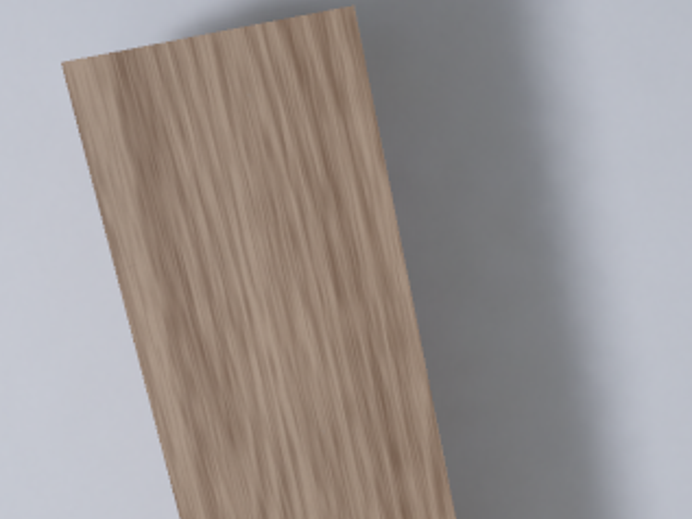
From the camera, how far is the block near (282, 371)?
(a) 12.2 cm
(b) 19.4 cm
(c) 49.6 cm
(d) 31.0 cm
b
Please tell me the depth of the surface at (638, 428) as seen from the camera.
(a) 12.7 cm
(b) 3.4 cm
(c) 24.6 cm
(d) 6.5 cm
c
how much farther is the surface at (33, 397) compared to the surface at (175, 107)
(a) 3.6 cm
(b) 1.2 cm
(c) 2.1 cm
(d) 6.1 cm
d
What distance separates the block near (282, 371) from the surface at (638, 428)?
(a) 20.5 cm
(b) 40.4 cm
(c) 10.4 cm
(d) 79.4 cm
c
